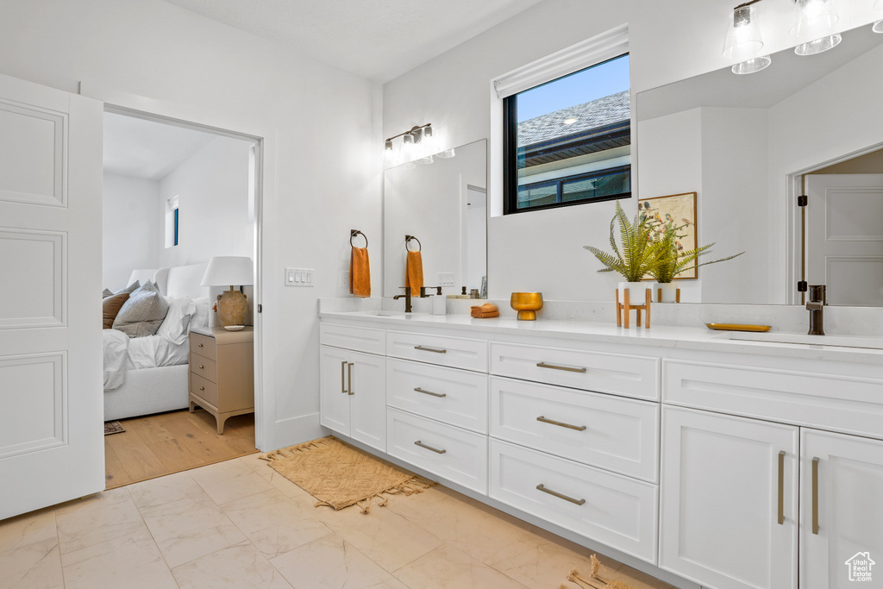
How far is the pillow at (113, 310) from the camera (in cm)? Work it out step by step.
Endpoints: (125, 293), (104, 329)
Physical span ≈ 36.2 cm
Span in pixels = √((125 − 104)² + (329 − 293)²) = 42 px
Focal length ≈ 460 px
Distance = focal length × physical span / span in pixels = 460 × 36.2 / 42 = 396.5 cm
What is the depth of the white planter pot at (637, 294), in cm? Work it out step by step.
Endpoints: (617, 293), (657, 292)
Physical span ≈ 16.0 cm
Span in pixels = √((657 − 617)² + (293 − 292)²) = 40 px
Distance = focal length × physical span / span in pixels = 460 × 16.0 / 40 = 184.0 cm
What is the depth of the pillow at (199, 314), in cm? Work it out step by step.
Endpoints: (203, 296), (199, 328)
Physical span ≈ 25.8 cm
Span in pixels = √((203 − 199)² + (328 − 296)²) = 32 px
Distance = focal length × physical span / span in pixels = 460 × 25.8 / 32 = 370.9 cm
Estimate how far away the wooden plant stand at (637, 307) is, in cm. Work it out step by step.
Endpoints: (626, 287), (626, 328)
Physical span ≈ 16.9 cm
Span in pixels = 328 − 287 = 41 px
Distance = focal length × physical span / span in pixels = 460 × 16.9 / 41 = 189.6 cm
